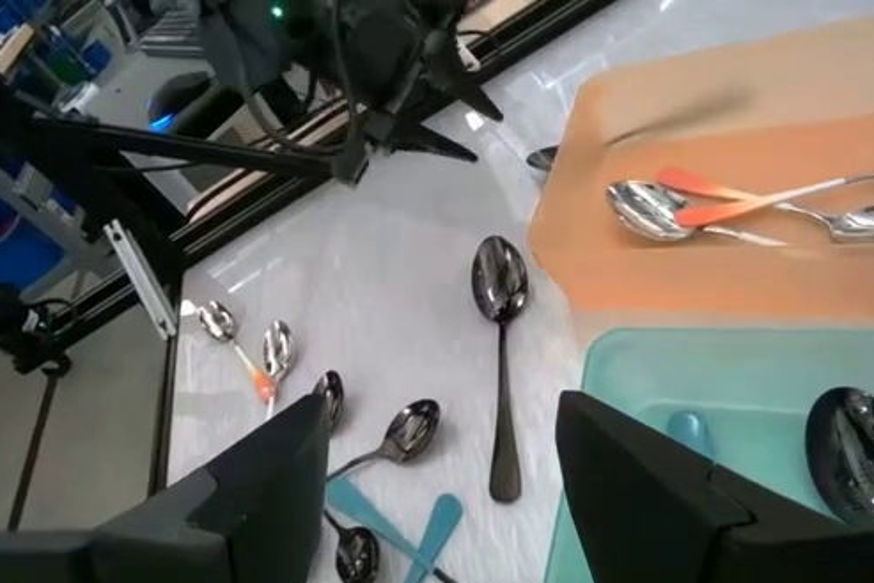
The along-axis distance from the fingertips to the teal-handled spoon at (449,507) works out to 206 mm.
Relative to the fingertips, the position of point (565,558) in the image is lower.
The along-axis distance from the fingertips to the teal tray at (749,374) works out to 184 mm.
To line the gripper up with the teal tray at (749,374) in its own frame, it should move 187 mm to the right and 79 mm down.
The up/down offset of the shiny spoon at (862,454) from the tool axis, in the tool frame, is 84 mm down.
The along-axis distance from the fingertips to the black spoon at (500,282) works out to 319 mm.
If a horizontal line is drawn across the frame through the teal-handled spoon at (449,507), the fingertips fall above it.
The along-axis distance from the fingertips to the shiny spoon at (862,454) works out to 116 mm.
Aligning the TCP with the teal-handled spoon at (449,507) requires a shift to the right.
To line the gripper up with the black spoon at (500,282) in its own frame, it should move 77 mm to the right and 67 mm down.
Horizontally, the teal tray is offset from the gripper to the right.
